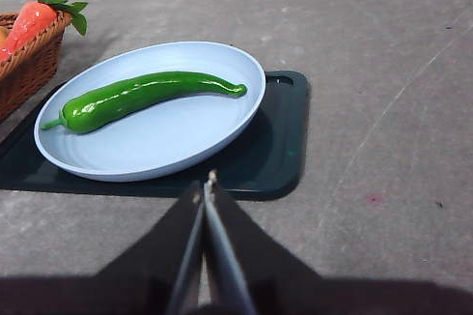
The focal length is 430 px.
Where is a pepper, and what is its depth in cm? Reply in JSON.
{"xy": [140, 94], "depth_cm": 38.4}
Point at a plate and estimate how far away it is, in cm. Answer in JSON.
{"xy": [168, 143], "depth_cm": 35.0}
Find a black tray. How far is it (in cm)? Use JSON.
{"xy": [274, 154], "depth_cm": 32.0}
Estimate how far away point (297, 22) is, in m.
0.514
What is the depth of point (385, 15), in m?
0.485
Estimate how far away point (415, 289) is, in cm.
5.7
